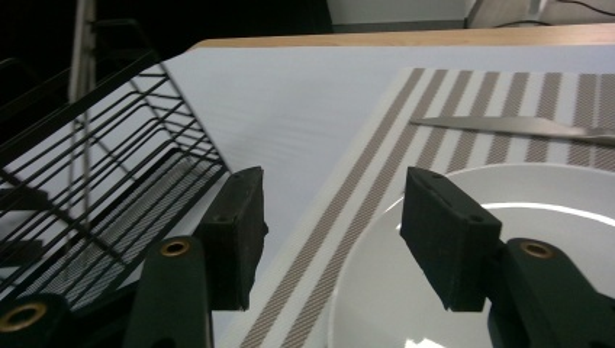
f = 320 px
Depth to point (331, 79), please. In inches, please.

Close to 14.4 in.

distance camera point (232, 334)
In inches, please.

I'd estimate 7.4 in.

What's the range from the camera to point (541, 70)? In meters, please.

0.275 m, roughly.

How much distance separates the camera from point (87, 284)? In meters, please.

About 0.242 m.

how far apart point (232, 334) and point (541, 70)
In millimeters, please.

Approximately 325 mm.

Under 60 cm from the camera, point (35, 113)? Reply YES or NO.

NO

